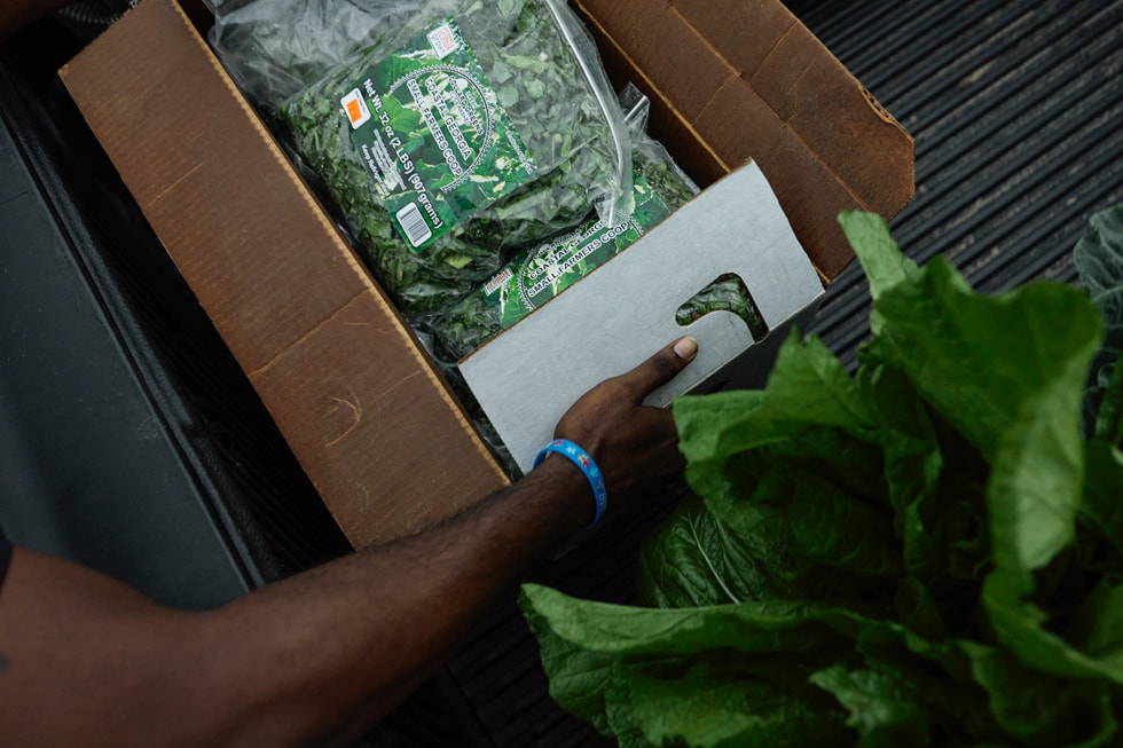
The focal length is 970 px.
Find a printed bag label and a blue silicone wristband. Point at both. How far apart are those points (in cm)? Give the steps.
Printed bag label: at (433, 135), depth ≈ 77.4 cm
Blue silicone wristband: at (584, 469), depth ≈ 72.9 cm
Gap across the image ≈ 28.9 cm
Depth gap = 77.4 − 72.9 = 4.5 cm
Distance = √(gap across the image² + depth gap²) = √(28.9² + 4.5²) = 29.2 cm
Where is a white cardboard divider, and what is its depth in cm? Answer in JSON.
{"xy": [645, 312], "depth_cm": 74.9}
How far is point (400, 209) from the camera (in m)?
0.787
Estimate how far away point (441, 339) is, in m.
0.871
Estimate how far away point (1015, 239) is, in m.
1.099
